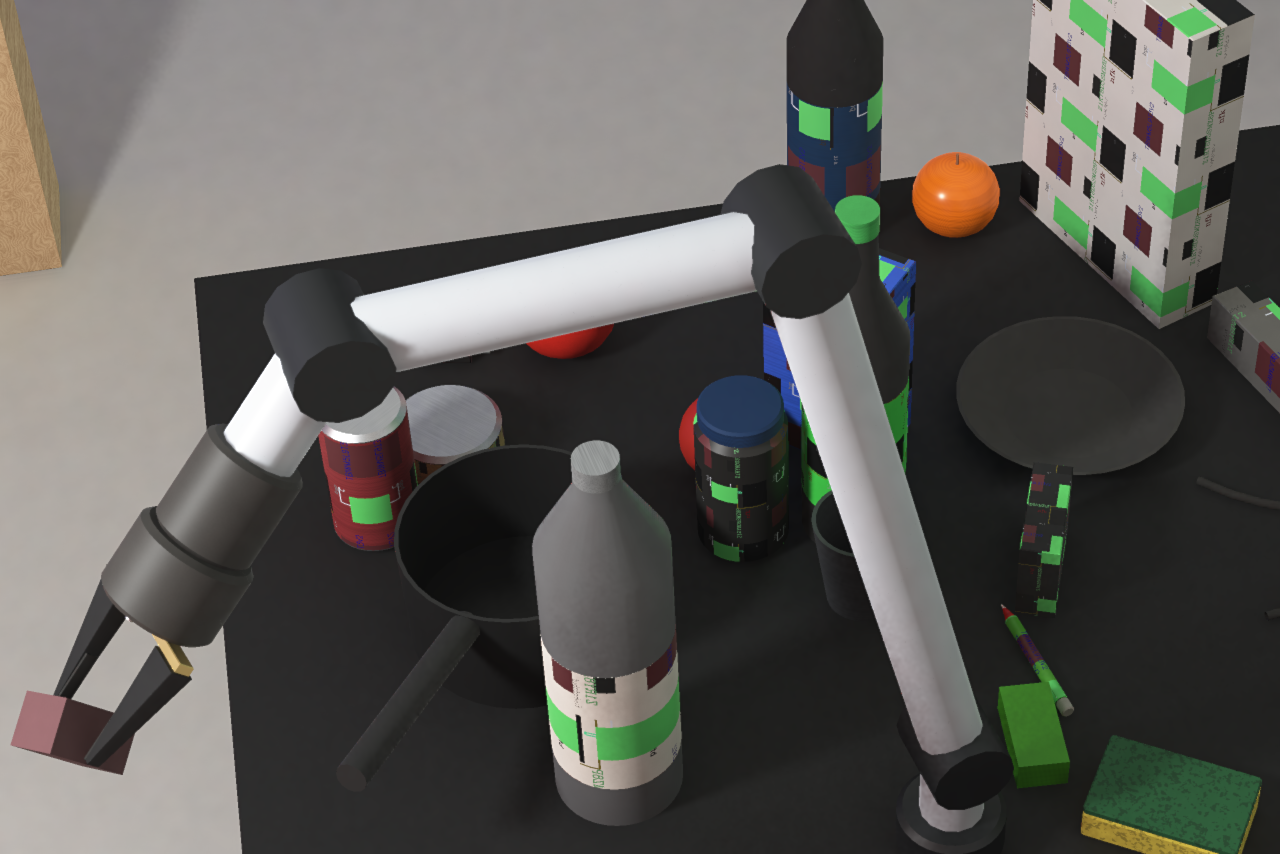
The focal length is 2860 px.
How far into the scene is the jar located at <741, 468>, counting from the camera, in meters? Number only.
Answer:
2.02
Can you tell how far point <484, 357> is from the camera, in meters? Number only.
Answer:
2.27
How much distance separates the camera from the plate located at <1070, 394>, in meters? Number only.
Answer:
2.20
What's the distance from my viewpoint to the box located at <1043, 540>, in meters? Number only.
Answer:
2.01
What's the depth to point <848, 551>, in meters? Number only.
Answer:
2.07
